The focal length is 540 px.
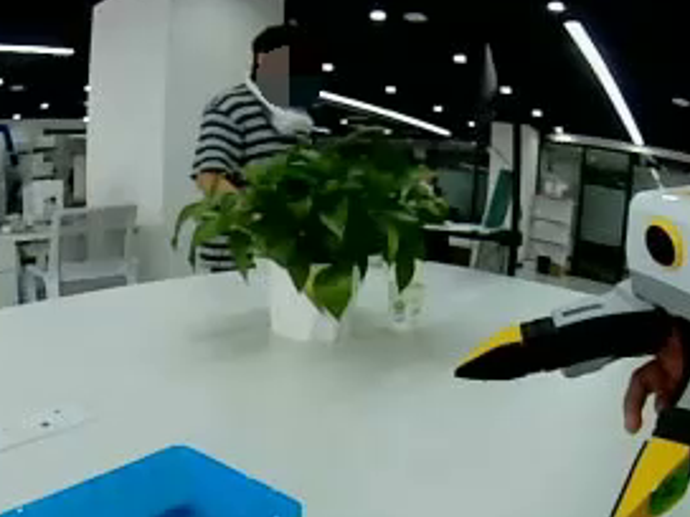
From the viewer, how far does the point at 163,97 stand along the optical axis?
3112 mm

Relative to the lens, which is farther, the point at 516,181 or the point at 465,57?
the point at 465,57

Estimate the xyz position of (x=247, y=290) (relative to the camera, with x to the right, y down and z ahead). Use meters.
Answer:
(-0.225, 0.072, 1.228)

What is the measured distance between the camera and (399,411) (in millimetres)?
589

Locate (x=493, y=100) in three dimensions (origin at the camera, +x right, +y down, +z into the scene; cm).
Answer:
(59.7, -65.1, 203.3)

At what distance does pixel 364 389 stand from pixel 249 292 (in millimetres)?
582

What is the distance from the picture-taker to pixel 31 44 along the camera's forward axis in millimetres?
4065

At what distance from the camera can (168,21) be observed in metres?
3.055

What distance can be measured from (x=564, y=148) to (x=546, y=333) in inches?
248.42

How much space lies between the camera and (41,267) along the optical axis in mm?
2348

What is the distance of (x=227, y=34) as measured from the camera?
3421 millimetres

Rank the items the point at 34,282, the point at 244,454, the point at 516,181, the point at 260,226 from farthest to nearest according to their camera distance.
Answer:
the point at 34,282 > the point at 516,181 > the point at 260,226 > the point at 244,454

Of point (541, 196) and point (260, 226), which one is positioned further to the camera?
point (541, 196)

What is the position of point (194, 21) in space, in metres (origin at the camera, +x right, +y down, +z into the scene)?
(-0.899, -1.611, 3.204)

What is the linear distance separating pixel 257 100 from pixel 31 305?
0.910 meters

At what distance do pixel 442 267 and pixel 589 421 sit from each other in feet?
4.284

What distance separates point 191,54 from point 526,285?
258.5 cm

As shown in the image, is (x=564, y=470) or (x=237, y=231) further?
(x=237, y=231)

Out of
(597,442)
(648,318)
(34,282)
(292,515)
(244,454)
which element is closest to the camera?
(648,318)

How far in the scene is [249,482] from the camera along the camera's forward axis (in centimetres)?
32.1

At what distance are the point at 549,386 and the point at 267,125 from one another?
3.749 feet

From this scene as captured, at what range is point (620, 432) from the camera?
58.6 centimetres

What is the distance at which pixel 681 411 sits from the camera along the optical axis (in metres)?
0.227
